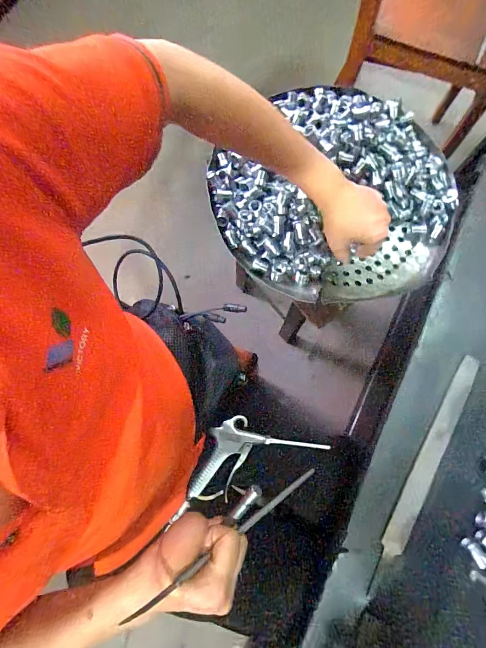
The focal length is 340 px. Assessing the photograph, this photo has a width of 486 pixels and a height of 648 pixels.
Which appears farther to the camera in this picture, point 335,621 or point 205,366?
point 205,366

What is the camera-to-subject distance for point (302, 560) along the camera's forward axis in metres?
0.394

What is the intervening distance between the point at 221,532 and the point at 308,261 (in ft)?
1.145

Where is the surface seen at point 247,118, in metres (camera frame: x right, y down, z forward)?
(0.004, -0.204, 0.332)

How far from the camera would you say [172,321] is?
47.8cm

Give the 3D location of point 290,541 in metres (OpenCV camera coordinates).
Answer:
(0.058, 0.265, 0.410)

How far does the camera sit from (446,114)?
1.209 metres

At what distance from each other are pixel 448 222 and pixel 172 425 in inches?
20.14

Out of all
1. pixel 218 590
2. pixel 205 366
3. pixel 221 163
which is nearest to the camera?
pixel 218 590

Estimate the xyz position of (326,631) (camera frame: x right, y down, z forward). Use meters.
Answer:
(0.092, 0.338, 0.369)

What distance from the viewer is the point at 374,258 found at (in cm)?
52.9

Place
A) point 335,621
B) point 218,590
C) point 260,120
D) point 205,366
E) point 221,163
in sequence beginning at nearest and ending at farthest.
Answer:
point 218,590, point 260,120, point 335,621, point 205,366, point 221,163

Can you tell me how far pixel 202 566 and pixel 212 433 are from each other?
0.213 m

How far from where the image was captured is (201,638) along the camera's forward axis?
897mm

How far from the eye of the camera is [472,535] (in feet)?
1.239

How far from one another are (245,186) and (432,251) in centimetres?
31.0

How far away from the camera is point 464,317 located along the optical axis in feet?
1.524

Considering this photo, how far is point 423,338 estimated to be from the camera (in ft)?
1.466

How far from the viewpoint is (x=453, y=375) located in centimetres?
43.0

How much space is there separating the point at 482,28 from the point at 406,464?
98.4 centimetres

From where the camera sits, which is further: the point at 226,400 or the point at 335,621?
the point at 226,400

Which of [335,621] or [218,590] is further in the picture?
[335,621]

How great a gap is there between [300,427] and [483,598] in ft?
0.838
